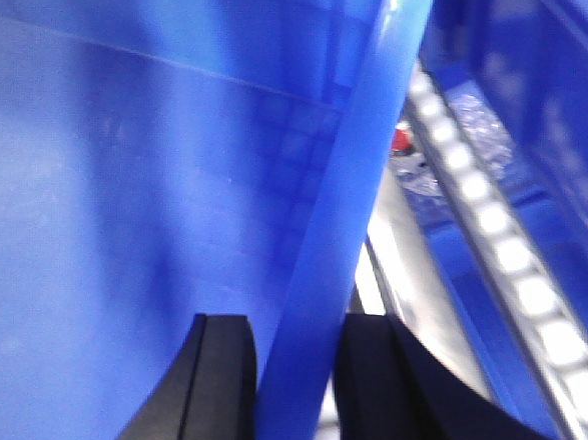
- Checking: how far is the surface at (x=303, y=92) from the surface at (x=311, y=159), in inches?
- Approximately 1.7 inches.
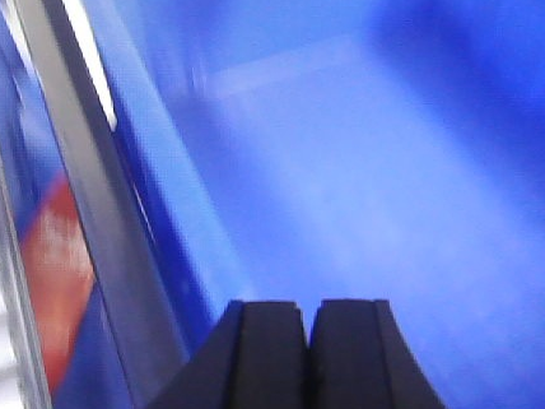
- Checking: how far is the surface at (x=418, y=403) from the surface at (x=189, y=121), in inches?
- Approximately 16.0 inches.
